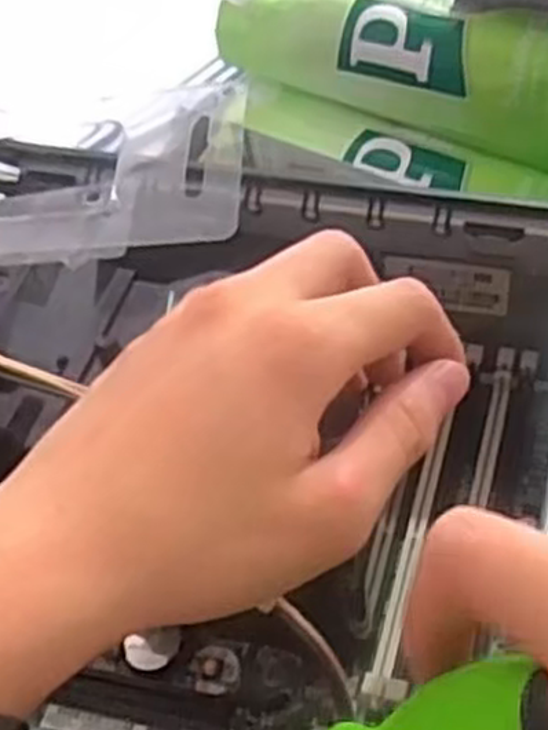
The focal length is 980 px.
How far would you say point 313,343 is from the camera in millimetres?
235

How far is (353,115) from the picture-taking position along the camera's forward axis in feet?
1.483

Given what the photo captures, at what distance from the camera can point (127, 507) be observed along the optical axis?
0.731ft

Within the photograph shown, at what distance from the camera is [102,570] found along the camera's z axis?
0.714ft

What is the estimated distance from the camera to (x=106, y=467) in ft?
0.748

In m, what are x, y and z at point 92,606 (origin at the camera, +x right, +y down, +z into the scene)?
(-0.039, 0.053, 0.217)

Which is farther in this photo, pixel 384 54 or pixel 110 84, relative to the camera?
pixel 110 84

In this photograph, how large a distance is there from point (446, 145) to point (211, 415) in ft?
0.816

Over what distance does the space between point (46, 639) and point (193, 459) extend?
0.050 metres

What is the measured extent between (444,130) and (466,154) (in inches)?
0.57

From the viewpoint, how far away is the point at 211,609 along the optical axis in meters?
0.230

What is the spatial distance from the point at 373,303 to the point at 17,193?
181 millimetres

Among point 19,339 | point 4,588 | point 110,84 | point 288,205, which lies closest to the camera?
point 4,588

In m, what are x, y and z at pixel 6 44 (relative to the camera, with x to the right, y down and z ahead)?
(-0.161, -0.194, 0.625)

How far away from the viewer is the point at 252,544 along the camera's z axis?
228 millimetres

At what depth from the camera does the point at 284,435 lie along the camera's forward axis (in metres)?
0.231

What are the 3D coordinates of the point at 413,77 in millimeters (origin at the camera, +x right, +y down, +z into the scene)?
(60, -122, 420)

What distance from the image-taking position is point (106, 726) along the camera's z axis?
0.330 metres

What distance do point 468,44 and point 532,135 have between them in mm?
45

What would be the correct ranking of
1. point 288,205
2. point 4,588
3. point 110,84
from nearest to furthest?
point 4,588 < point 288,205 < point 110,84

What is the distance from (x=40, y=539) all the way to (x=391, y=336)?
100mm

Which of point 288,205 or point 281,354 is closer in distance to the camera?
point 281,354
